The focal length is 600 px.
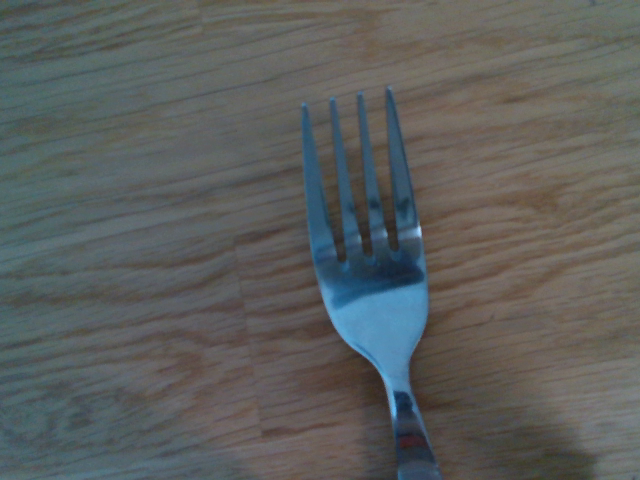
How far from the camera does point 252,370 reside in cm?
15.2

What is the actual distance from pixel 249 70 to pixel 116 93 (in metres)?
0.035

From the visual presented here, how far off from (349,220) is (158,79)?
0.201 feet

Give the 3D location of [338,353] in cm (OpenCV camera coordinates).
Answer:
(0.4, 3.0, 15.3)

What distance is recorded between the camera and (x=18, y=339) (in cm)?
15.2

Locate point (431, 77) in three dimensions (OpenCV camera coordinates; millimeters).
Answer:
(29, -41, 159)

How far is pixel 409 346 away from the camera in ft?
0.487

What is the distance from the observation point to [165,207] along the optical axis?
15.5 cm

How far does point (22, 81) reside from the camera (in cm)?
15.7

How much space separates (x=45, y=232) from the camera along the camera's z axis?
154 mm

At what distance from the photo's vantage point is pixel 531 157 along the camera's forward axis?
0.518ft

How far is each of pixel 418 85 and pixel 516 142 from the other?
0.096 feet

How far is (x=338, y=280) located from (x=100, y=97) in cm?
7.7

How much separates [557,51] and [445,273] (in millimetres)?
65

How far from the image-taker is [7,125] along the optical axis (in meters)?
0.156

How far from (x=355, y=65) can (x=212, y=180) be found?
0.048 metres

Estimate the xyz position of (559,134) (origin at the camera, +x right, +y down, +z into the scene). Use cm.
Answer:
(6.2, -2.6, 15.8)

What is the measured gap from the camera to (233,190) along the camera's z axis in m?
0.156
